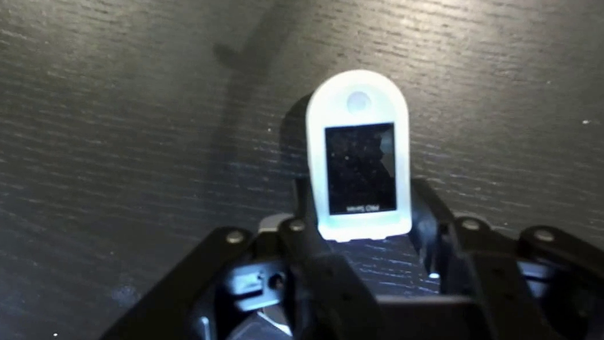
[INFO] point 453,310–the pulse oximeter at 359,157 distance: 6.3 cm.
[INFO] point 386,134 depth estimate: 14.4 cm.
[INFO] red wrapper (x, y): Not visible.
